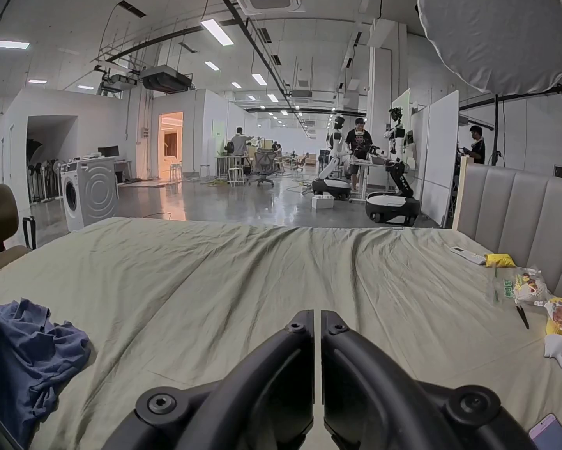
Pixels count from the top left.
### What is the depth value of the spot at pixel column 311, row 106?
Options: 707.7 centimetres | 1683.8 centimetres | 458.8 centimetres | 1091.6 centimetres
707.7 centimetres

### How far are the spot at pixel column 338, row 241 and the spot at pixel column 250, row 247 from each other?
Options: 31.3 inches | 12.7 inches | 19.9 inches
12.7 inches

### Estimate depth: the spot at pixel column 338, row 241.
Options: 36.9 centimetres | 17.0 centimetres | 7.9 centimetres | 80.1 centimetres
80.1 centimetres

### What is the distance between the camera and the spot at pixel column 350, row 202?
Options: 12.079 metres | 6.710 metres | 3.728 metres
3.728 metres

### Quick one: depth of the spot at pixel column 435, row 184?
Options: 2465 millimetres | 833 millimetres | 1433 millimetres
2465 millimetres

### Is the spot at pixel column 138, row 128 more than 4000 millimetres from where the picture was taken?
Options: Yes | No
Yes

